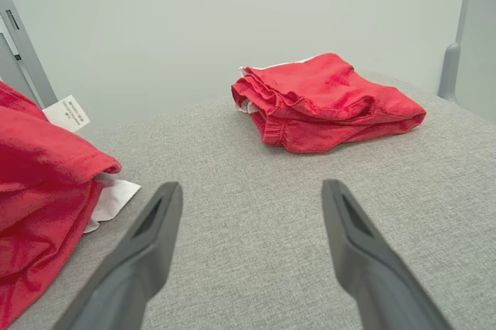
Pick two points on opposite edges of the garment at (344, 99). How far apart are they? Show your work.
Physical size ≈ 15.5 cm
Edge pixels: (249, 115), (398, 90)
Size in pixels = √((398 − 249)² + (115 − 90)²) = 151 px
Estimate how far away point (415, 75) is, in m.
0.90
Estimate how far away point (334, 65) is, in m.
0.41
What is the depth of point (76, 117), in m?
0.29
